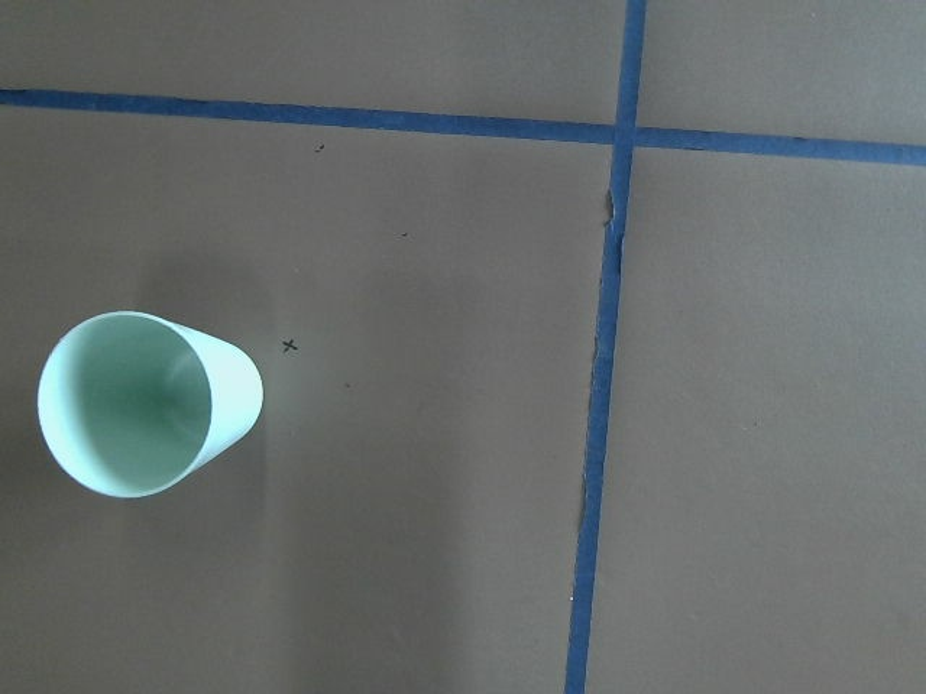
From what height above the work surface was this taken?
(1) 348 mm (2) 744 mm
(1) 348 mm
